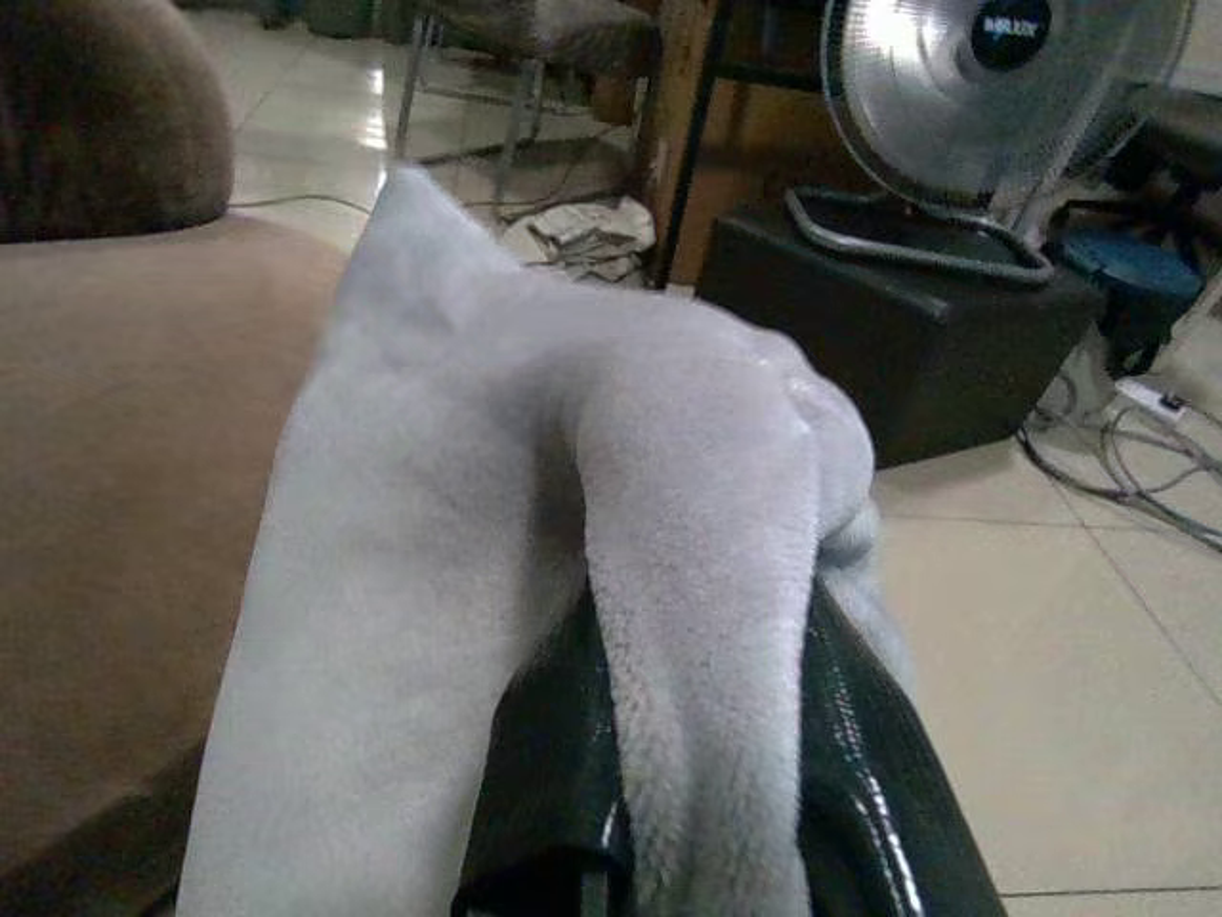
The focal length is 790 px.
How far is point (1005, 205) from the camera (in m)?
1.369
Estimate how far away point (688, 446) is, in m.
0.073
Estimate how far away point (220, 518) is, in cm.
50.3
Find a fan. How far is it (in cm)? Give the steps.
Position in the image: (969, 104)
Edges: (826, 96), (1120, 144)
Apparent span = √((1120 - 826)² + (144 - 96)²) = 298 px
True span ≈ 40.7 cm
Depth = focal length × true span / apparent span = 790 × 40.7 / 298 = 107.9 cm
